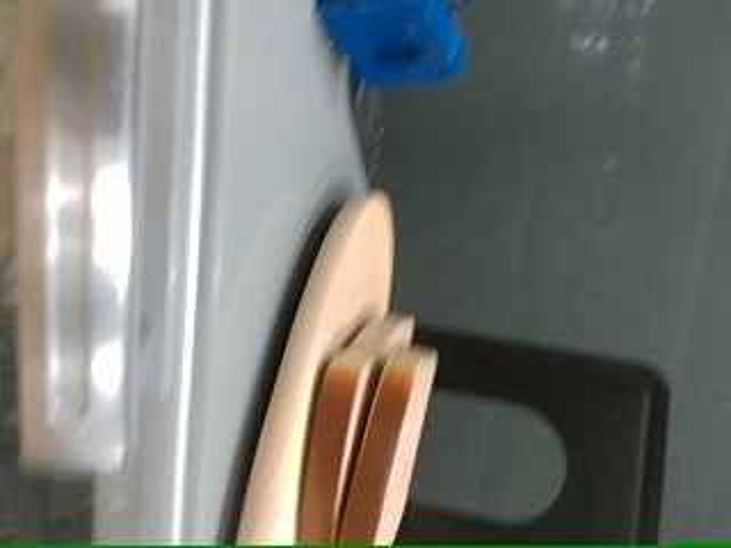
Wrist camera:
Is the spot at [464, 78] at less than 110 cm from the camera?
yes

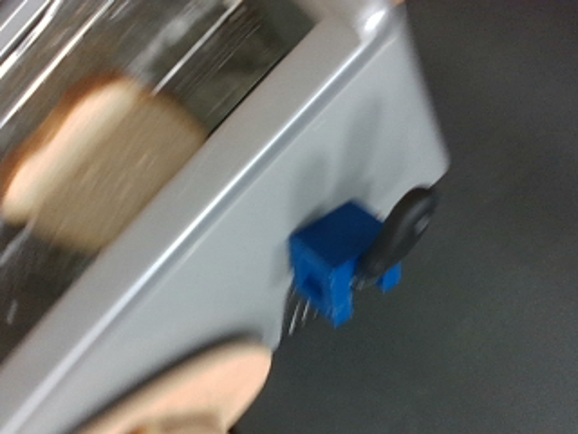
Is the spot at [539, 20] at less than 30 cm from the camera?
no

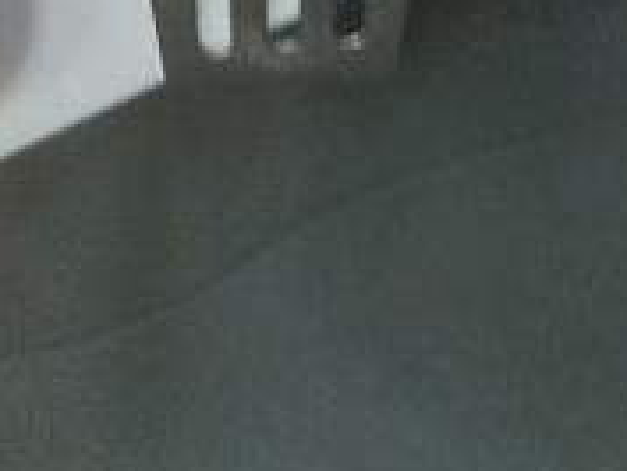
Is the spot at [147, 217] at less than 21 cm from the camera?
no

